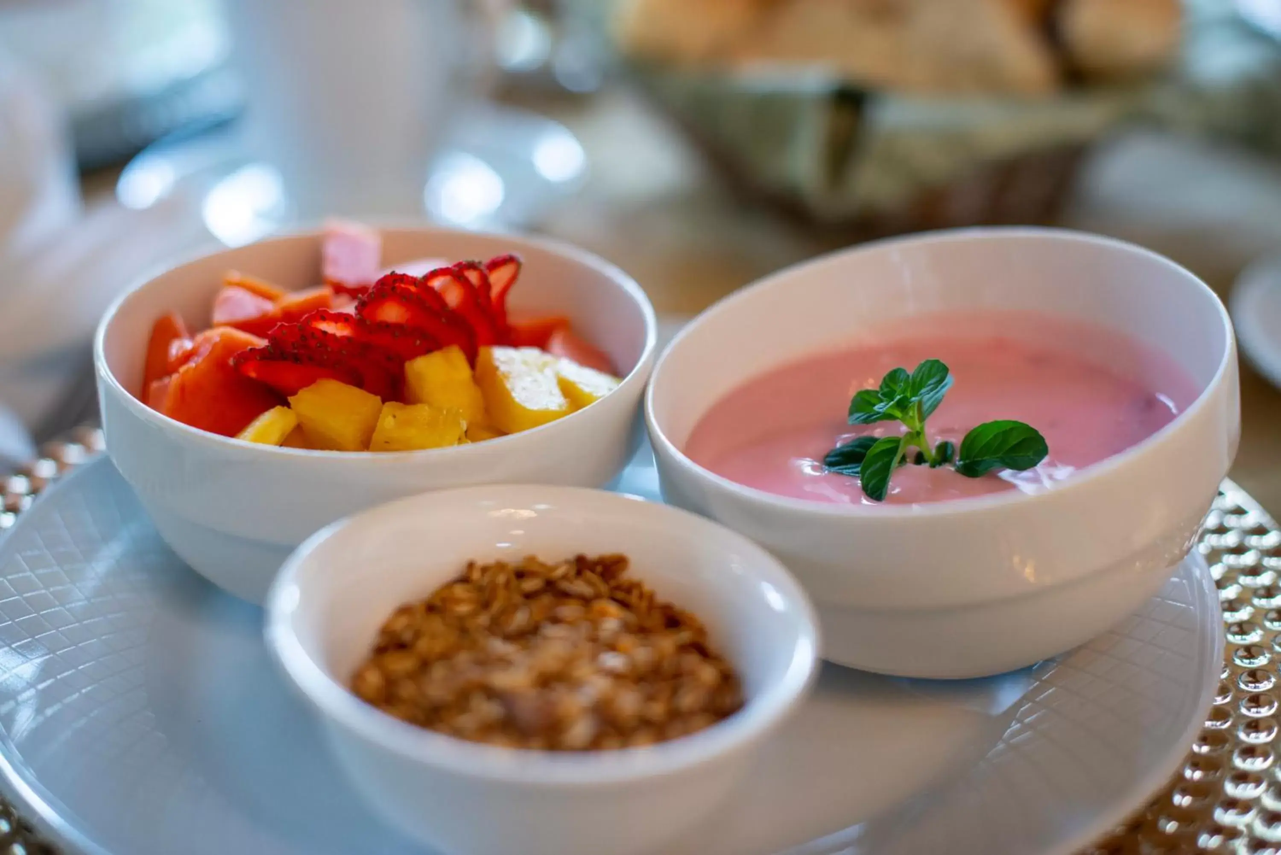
longest extent of the mint sprig at (912, 415) = 1.7 in.
length of the white plate at (454, 191) = 6.8 in.
the white ceramic bowl of fruit at (359, 382) max extent = 4.7 in.
